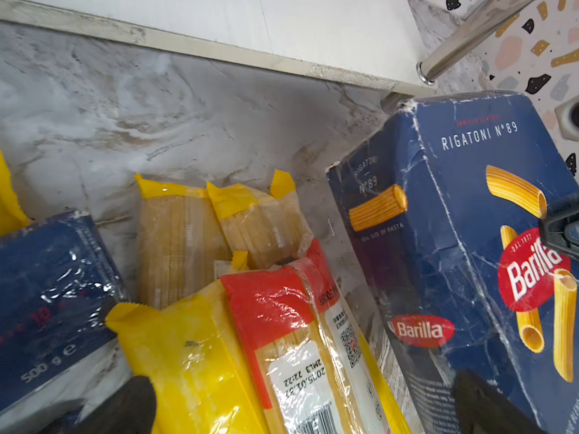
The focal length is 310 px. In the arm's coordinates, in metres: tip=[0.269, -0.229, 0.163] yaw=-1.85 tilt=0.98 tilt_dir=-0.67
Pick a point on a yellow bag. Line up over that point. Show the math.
Yellow bag: pixel (194, 381)
Where the gripper would land: (211, 381)
Error right in the image: about -0.009 m
Error up in the image: about 0.000 m
Image right, in the arm's axes = (cos(yaw), sin(yaw)) = (cos(-1.85), sin(-1.85)) = (-0.276, -0.961)
Image up, in the arm's axes = (-sin(yaw), cos(yaw)) = (0.961, -0.276)
Move = error right * image right + error up * image up = -0.009 * (-0.276, -0.961) + 0.000 * (0.961, -0.276) = (0.002, 0.009) m
New position = tip + move = (0.269, -0.229) + (0.002, 0.009) = (0.271, -0.220) m
Distance to move = sqrt(0.002^2 + 0.009^2) = 0.009 m
Lined up before the move (within 0.02 m)? 0.009 < 0.02, so yes
